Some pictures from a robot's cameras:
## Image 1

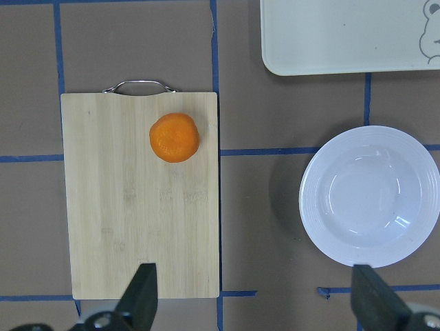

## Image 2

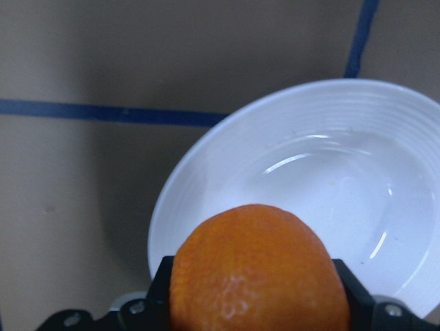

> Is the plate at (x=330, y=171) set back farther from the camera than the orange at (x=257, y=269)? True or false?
True
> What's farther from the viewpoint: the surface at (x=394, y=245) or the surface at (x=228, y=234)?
The surface at (x=394, y=245)
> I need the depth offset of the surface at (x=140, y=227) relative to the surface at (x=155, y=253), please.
~3.2cm
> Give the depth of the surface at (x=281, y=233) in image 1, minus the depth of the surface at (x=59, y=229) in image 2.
29.7cm
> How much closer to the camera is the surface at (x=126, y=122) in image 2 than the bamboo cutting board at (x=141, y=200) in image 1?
30.1cm
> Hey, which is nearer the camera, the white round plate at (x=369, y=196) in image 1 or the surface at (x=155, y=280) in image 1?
The surface at (x=155, y=280) in image 1
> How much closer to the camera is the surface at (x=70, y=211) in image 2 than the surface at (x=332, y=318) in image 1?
31.8cm
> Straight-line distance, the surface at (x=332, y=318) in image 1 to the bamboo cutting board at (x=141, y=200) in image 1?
~37.9cm
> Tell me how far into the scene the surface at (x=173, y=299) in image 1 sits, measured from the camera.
~53.6cm
